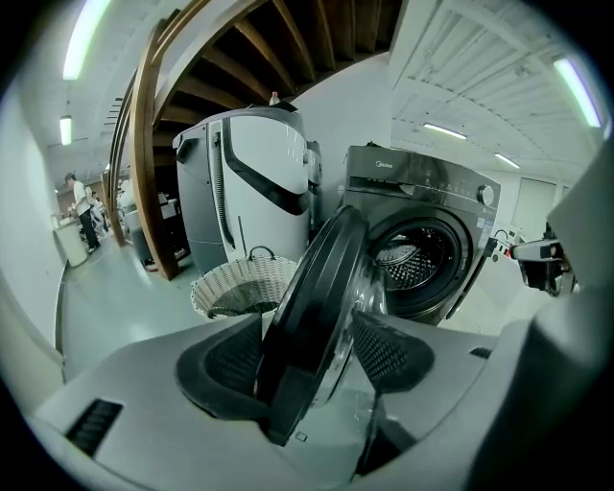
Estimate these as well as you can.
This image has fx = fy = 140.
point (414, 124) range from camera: 295 centimetres.
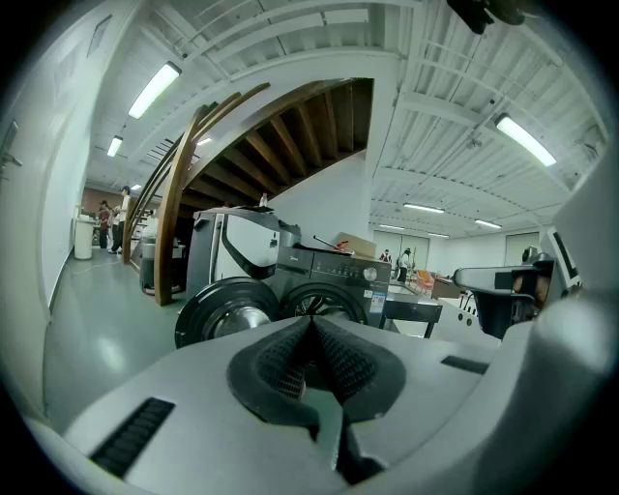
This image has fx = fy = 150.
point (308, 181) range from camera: 233 centimetres.
